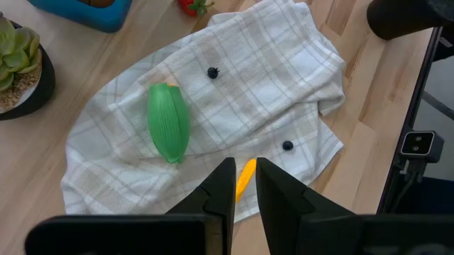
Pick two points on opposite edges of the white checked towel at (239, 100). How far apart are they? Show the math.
True size: about 37.7 cm
Edges: (69, 136), (341, 80)
Apparent size = sqrt((341 - 69)^2 + (136 - 80)^2) = 278 px
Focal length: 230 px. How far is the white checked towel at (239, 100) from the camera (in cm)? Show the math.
Depth = focal length * true size / apparent size = 230 * 37.7 / 278 = 31.2 cm
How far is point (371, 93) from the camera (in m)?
0.41
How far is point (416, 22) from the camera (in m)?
0.36
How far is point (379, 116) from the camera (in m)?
0.41
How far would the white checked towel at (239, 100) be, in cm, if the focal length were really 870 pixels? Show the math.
Depth = focal length * true size / apparent size = 870 * 37.7 / 278 = 118.0 cm
